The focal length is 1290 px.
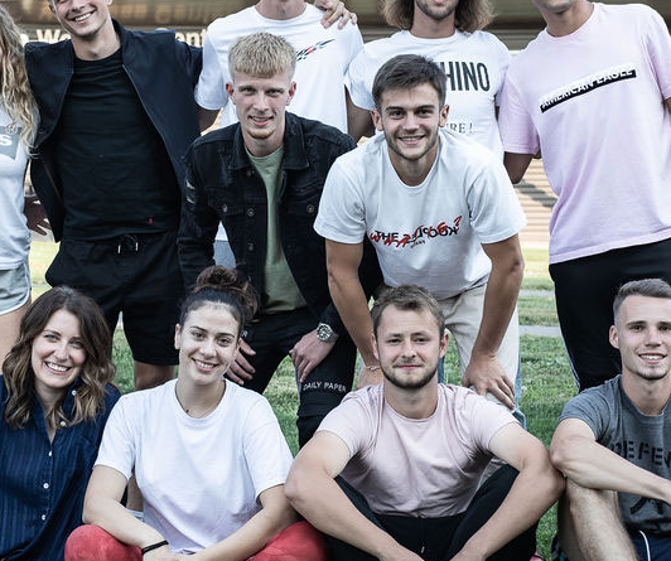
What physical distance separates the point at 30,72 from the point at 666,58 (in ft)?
8.46

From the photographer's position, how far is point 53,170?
5383mm

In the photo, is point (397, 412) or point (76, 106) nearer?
point (397, 412)

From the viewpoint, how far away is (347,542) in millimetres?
4288

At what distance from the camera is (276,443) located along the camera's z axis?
175 inches

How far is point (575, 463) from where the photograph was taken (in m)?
4.25

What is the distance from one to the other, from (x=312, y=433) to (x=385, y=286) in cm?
64

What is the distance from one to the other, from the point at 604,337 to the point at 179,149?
187cm

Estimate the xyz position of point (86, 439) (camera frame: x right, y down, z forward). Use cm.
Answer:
(-88, 56, 457)

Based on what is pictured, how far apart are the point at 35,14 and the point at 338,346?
69.4ft

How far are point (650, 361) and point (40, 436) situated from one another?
82.8 inches

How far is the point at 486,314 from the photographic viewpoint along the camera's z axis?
189 inches

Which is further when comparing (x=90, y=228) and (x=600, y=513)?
(x=90, y=228)

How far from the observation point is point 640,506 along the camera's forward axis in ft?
14.7

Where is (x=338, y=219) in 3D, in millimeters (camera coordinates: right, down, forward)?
(11, -219, 4665)

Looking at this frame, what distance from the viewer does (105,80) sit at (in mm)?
5332

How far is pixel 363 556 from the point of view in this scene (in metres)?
4.30

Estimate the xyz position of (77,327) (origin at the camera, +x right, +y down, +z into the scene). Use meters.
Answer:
(-0.91, 0.16, 4.51)

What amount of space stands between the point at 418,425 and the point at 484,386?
18.6 inches

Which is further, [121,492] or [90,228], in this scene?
[90,228]

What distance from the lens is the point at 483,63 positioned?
5265 millimetres
